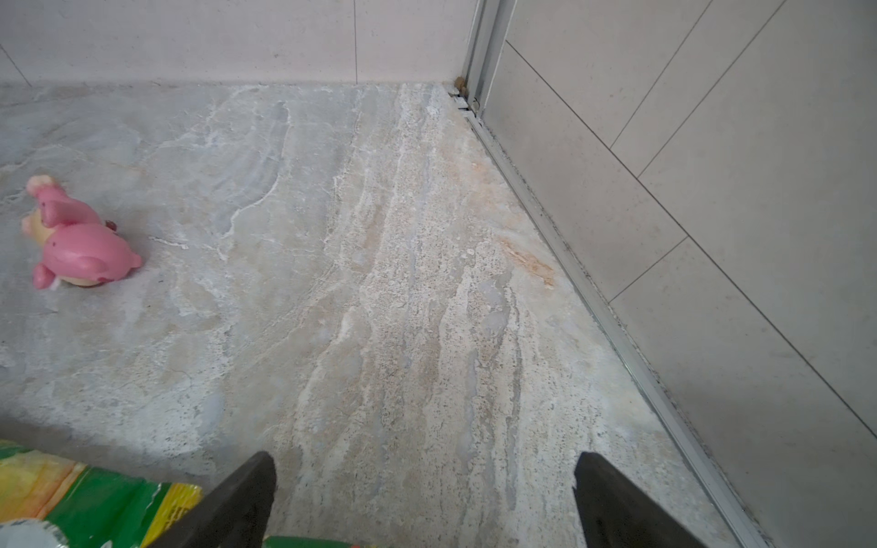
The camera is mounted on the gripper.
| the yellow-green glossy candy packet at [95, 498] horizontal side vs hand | Left |
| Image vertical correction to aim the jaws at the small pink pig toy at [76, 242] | Up |
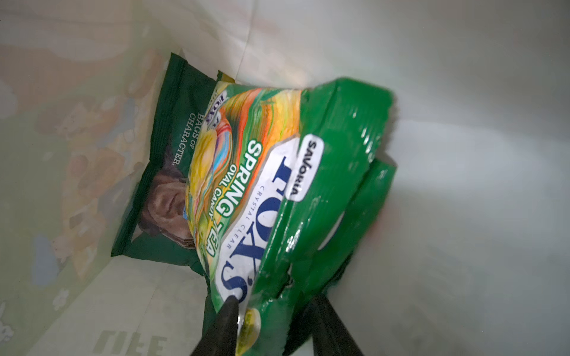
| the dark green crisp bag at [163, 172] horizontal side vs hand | Left |
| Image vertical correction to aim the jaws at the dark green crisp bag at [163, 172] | Up |
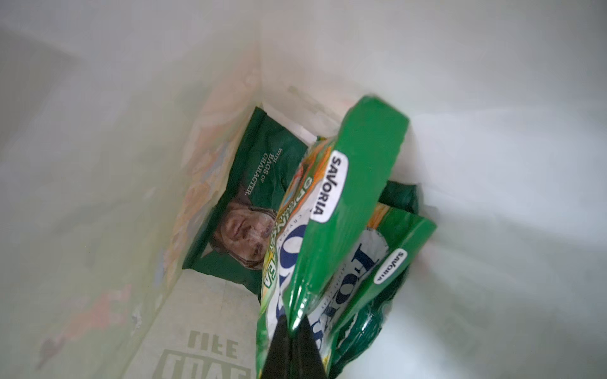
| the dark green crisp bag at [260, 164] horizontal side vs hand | Left |
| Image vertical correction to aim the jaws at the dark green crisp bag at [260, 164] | Up |
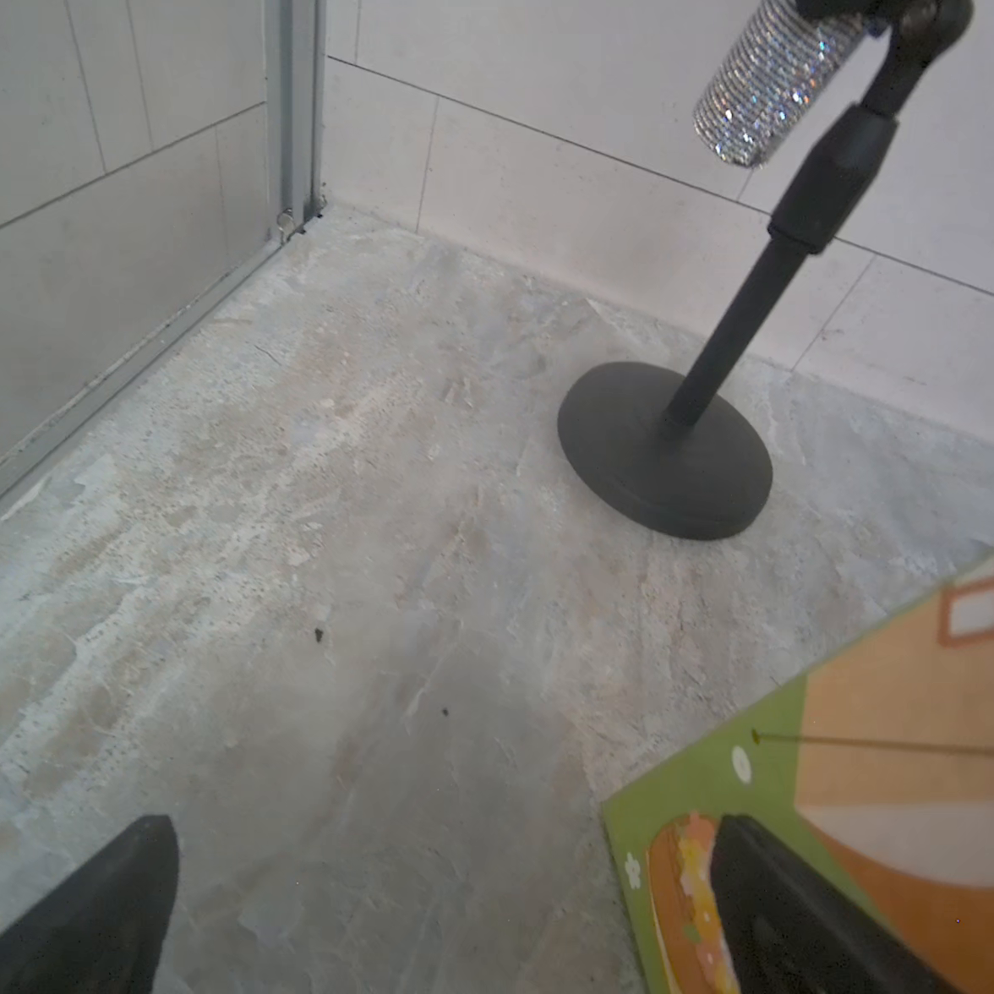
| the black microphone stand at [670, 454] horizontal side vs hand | Right |
